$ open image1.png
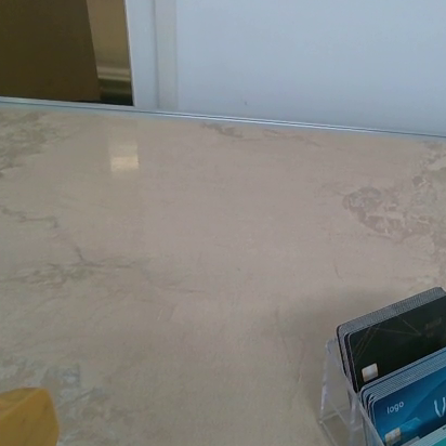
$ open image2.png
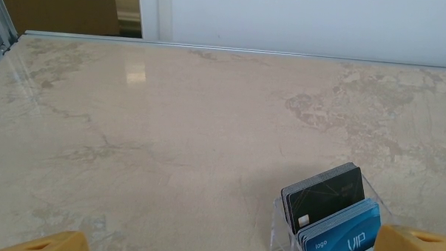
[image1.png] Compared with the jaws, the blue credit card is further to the right in the image.
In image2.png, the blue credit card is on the right.
